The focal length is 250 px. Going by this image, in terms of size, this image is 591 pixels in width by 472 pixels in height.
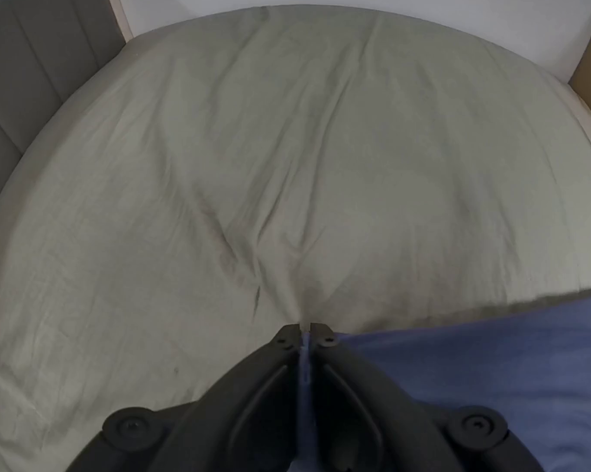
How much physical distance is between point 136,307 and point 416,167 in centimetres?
23.3

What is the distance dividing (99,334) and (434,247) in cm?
24.3

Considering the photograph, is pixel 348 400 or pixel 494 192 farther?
pixel 494 192

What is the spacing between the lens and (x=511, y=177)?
17.3 cm

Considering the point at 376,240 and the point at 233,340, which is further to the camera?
the point at 376,240

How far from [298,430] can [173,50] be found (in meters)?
0.544

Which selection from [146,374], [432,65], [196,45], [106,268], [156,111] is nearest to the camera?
[146,374]

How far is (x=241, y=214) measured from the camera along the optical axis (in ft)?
0.547

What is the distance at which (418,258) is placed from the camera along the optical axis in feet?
0.481

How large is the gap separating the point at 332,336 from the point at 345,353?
0.014m

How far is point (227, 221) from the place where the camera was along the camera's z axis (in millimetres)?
165

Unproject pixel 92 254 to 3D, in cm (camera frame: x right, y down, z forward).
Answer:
(-16.8, 1.7, 15.9)

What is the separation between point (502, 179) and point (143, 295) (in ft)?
1.022

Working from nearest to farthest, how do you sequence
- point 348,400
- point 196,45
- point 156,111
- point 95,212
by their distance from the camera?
point 348,400
point 95,212
point 156,111
point 196,45

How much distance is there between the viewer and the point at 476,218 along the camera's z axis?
0.512 feet

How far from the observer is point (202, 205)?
0.171 m

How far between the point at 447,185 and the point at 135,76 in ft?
1.554

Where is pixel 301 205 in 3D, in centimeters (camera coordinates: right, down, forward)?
(0.4, -2.1, 16.7)

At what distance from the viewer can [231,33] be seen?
0.341 meters

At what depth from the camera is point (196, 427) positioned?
0.152ft

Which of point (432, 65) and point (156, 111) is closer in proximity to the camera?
point (156, 111)

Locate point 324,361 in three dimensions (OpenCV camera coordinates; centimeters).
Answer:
(1.0, 4.6, 8.1)

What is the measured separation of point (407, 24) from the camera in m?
0.365
